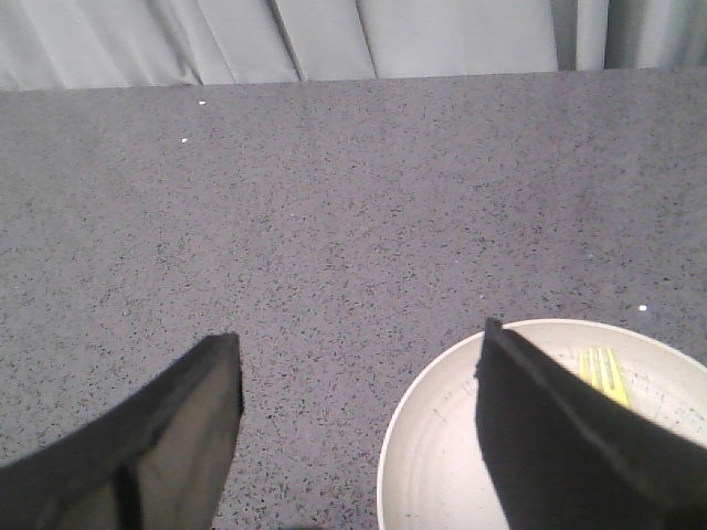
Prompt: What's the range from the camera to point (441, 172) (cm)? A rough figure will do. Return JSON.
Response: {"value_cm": 49}

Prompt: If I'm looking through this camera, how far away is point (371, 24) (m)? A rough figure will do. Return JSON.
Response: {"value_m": 0.58}

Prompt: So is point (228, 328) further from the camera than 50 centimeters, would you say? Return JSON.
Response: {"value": false}

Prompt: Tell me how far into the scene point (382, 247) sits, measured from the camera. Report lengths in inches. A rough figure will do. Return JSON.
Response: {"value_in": 17}

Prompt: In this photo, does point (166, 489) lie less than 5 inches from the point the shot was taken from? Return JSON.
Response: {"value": true}

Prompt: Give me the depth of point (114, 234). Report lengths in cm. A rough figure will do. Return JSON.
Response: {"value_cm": 52}

